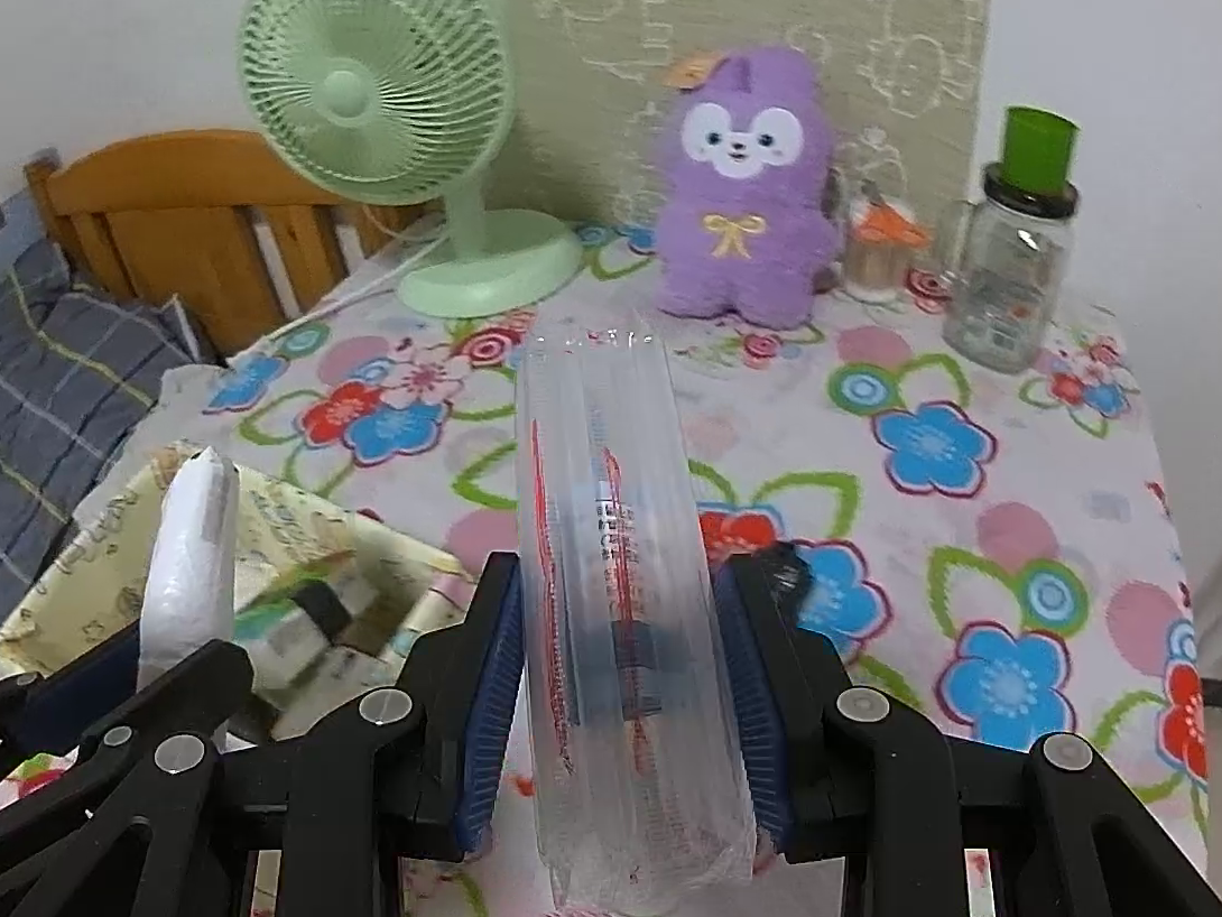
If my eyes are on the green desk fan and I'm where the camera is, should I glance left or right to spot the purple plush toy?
Right
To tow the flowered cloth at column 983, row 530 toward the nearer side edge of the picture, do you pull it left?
No
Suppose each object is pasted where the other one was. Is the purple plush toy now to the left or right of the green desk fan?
Left
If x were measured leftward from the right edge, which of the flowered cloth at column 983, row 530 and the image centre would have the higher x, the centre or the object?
The centre
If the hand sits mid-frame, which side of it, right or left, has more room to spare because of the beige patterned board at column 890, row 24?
Left
